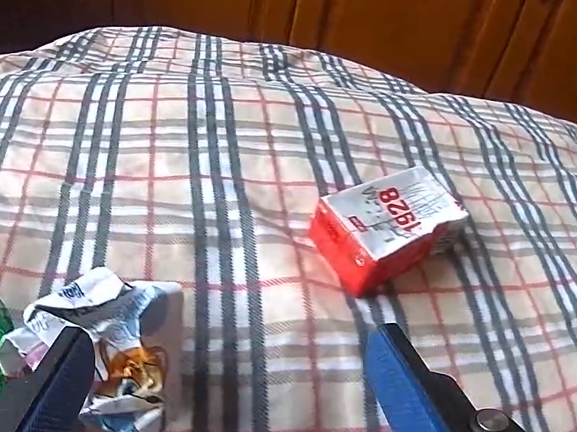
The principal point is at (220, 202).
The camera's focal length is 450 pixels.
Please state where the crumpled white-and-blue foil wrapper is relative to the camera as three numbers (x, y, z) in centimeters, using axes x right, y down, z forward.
(-4.0, 5.0, 14.9)
